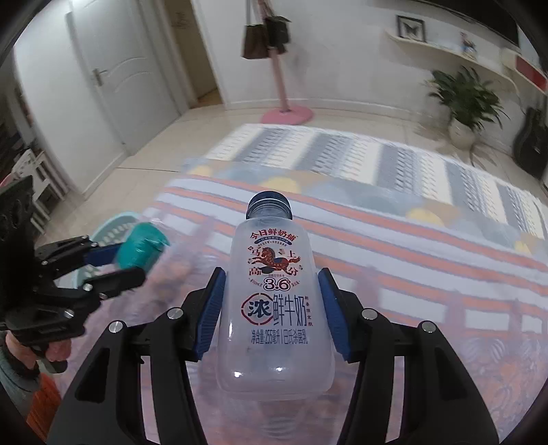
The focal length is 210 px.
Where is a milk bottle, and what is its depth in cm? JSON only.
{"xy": [276, 308], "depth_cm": 9.4}
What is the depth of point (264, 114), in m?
1.42
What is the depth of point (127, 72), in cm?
126.5
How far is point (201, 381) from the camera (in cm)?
14.4
